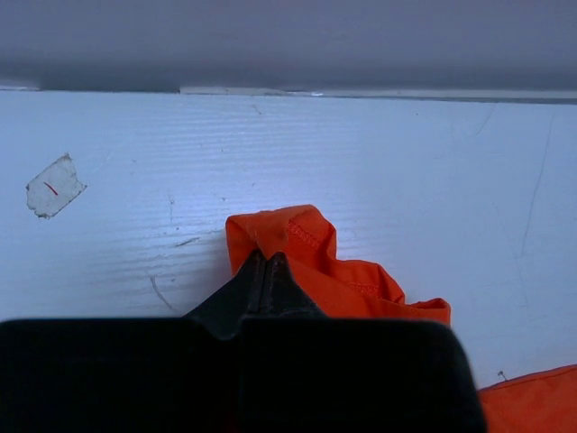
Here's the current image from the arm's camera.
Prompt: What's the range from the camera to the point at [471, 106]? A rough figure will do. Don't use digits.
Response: Twenty-two centimetres

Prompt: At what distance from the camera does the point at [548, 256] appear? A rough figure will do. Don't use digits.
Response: Twenty-two centimetres

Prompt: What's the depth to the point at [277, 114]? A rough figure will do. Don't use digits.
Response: Twenty centimetres

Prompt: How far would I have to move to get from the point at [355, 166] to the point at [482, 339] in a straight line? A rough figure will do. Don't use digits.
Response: Twelve centimetres

